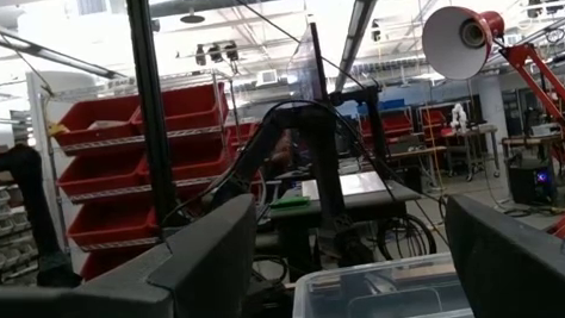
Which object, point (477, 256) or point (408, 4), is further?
point (408, 4)

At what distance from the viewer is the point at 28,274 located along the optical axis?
3.860 meters

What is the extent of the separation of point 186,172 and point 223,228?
283.4 cm

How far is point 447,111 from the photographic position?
17.192 ft

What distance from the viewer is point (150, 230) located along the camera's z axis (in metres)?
2.859

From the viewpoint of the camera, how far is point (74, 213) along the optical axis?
3.097m

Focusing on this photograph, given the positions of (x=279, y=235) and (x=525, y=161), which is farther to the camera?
(x=525, y=161)

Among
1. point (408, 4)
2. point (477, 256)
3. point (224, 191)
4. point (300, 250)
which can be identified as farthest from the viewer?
point (408, 4)

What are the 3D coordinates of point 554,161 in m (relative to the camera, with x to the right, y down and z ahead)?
(3.514, 0.034, 4.693)

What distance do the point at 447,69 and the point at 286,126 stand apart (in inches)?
11.98

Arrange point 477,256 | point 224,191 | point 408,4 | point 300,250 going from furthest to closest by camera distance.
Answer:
point 408,4 > point 300,250 > point 224,191 > point 477,256

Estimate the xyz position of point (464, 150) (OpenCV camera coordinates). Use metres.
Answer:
(2.592, -0.118, 5.304)

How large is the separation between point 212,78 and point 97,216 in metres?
1.332

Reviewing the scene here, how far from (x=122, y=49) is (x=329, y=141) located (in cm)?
416.2

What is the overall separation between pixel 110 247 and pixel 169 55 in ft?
8.815

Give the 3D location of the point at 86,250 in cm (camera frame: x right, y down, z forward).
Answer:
(-141.6, 66.3, 291.5)

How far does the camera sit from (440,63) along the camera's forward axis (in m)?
0.653

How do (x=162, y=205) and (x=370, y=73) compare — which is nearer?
(x=162, y=205)

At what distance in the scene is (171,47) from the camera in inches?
187.70

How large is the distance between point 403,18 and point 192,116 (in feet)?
10.928

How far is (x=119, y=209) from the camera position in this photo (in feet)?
9.638

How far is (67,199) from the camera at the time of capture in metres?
3.005

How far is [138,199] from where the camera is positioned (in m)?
2.921
